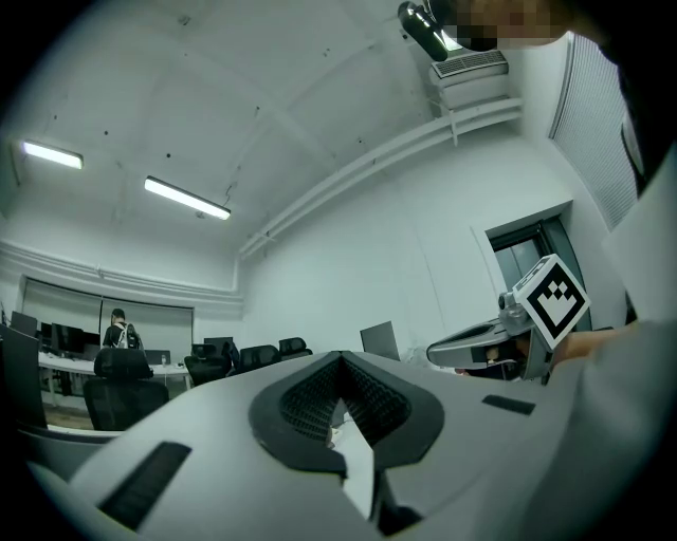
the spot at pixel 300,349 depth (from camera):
176.8 centimeters
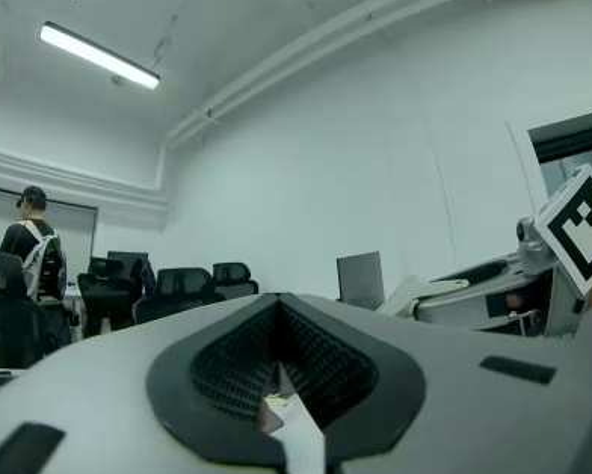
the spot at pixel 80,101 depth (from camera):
177.4 centimeters
